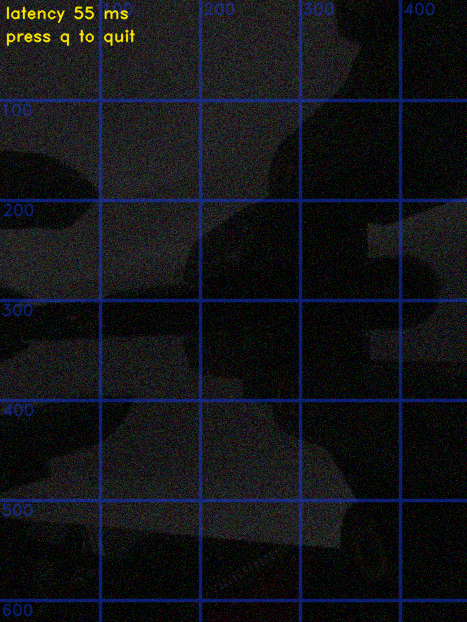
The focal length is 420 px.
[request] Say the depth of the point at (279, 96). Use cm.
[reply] 14.5
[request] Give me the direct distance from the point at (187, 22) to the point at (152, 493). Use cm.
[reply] 19.6
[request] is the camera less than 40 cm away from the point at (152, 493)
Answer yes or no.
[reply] Yes
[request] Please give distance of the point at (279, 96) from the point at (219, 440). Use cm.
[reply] 13.2
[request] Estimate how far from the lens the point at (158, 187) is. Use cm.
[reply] 17.1
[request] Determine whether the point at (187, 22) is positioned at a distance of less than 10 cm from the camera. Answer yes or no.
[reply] No
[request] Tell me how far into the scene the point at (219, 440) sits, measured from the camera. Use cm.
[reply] 17.8
